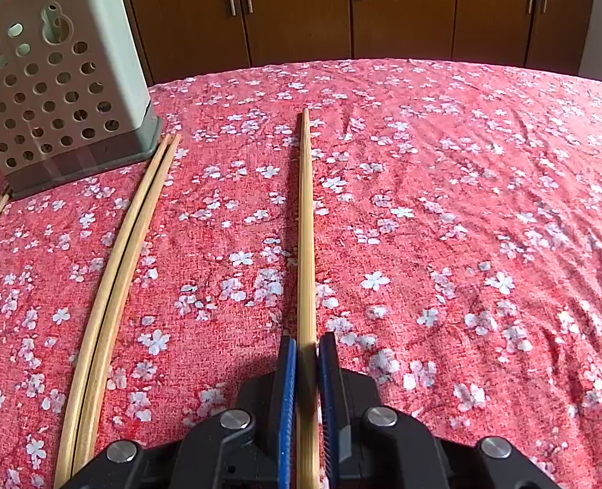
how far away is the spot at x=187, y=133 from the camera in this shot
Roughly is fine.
0.24 metres

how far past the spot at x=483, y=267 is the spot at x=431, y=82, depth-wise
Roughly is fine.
0.13 metres

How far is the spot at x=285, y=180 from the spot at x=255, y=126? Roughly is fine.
0.07 metres

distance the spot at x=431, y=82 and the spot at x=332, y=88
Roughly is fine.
0.09 metres

